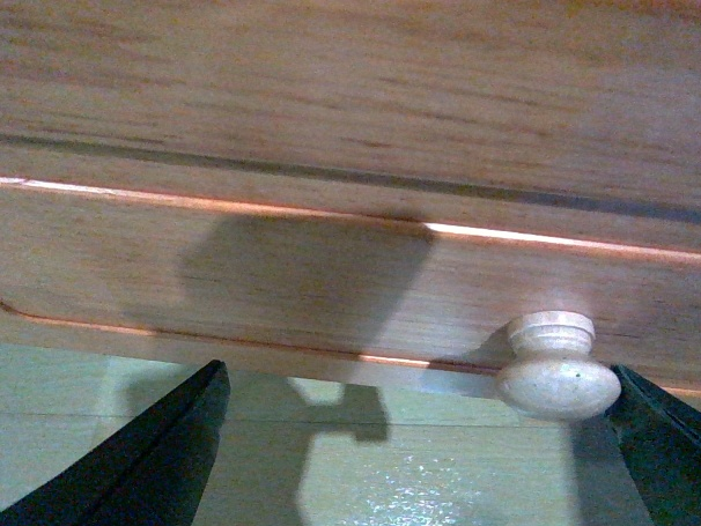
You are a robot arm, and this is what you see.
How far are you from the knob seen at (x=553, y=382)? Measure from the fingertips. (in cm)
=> 3.1 centimeters
